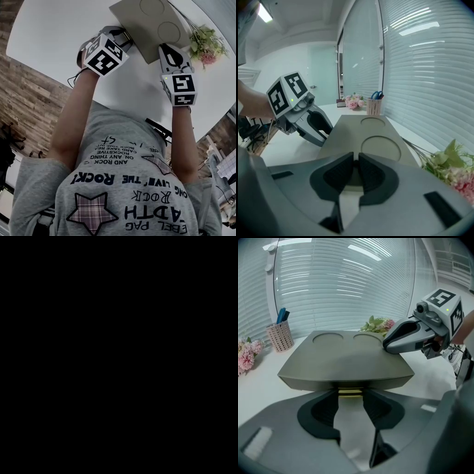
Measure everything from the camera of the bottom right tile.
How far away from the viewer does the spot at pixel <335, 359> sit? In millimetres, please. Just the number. 117
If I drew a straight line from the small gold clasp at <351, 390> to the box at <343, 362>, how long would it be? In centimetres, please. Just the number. 4.7
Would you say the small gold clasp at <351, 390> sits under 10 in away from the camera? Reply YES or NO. YES
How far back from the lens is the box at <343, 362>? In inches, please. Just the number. 4.4
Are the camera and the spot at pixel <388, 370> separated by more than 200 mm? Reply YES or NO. NO
